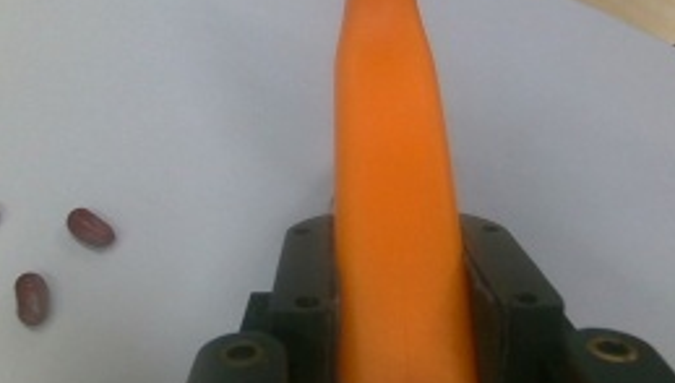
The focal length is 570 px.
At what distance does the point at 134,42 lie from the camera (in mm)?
216

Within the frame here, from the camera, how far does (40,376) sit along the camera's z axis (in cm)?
14.7

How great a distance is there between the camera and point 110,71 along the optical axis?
8.18 inches

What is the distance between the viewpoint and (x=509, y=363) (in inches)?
2.86

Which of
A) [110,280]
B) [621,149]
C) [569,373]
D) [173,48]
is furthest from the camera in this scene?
[173,48]

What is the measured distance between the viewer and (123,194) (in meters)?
0.180

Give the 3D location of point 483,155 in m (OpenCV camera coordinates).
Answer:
(0.049, -0.012, 0.191)

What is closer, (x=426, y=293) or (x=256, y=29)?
(x=426, y=293)

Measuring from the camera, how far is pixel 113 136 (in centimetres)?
19.2

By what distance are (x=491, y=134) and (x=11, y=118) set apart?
0.164m

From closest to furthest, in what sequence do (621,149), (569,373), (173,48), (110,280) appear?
(569,373), (110,280), (621,149), (173,48)

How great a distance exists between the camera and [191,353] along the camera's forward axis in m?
0.152

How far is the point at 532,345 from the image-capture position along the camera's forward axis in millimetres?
72

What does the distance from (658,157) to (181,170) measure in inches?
6.31

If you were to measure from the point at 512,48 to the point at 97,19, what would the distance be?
0.159 meters

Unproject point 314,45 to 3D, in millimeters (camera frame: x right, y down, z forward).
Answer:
(-9, -55, 217)

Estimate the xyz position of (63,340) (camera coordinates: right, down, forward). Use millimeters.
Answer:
(-75, 41, 153)

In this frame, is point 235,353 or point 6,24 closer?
point 235,353

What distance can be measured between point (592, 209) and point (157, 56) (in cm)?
16.1

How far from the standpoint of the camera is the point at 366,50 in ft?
0.316

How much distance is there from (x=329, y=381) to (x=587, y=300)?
0.115 meters

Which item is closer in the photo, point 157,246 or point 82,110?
point 157,246

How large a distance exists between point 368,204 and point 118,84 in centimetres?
15.0
